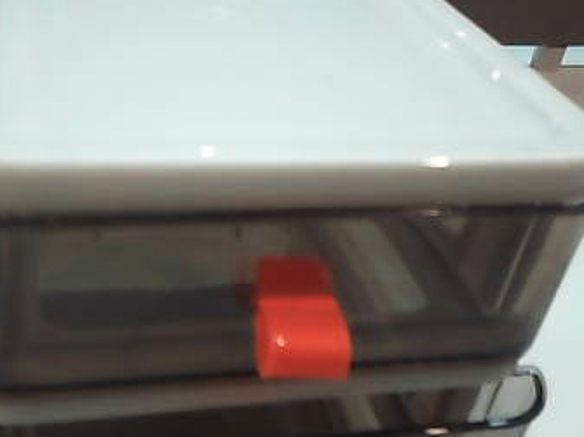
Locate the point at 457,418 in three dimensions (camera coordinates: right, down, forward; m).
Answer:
(0.039, 0.047, 0.187)

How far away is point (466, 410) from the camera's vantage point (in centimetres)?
18.6

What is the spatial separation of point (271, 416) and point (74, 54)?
8.6cm

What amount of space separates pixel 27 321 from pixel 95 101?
0.041 meters

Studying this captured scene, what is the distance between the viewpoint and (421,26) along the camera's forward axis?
20.9 centimetres

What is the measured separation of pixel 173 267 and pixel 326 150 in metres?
0.034

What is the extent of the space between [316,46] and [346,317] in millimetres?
67

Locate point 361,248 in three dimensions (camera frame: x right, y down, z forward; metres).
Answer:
(0.013, 0.006, 0.152)

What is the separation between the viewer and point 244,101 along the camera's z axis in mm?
154

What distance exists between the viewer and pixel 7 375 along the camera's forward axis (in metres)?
0.142

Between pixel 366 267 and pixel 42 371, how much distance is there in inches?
2.54

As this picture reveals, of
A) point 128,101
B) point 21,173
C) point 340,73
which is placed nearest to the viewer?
point 21,173

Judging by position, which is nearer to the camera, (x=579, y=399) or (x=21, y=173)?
(x=21, y=173)

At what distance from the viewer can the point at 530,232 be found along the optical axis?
0.161 m

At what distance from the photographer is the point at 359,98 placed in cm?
16.3

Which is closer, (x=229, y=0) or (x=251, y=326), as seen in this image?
(x=251, y=326)

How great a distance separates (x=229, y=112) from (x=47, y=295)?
4.7 cm

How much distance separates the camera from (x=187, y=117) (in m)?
0.144

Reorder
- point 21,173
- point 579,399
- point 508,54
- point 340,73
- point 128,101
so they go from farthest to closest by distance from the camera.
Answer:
point 579,399 > point 508,54 > point 340,73 > point 128,101 > point 21,173

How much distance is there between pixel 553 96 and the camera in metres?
0.180

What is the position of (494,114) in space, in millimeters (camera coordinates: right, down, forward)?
(41, -21, 165)

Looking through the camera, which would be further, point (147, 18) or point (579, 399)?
point (579, 399)

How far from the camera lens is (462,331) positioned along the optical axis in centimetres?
17.2
